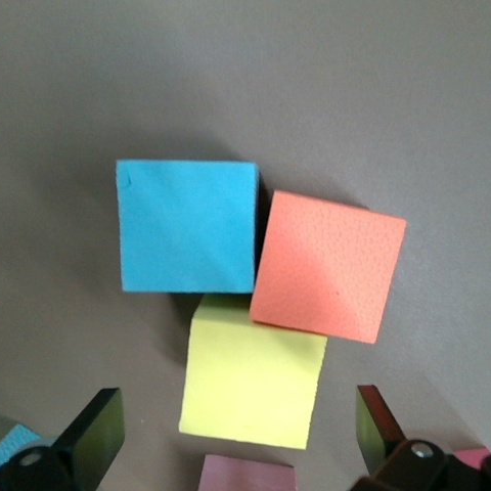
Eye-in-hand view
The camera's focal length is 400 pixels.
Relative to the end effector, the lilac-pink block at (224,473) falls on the left.
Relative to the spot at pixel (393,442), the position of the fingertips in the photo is higher.
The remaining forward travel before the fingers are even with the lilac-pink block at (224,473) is 8 cm.
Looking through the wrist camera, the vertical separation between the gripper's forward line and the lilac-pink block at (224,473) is 10 cm down.
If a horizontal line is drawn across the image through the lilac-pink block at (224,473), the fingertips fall above it.
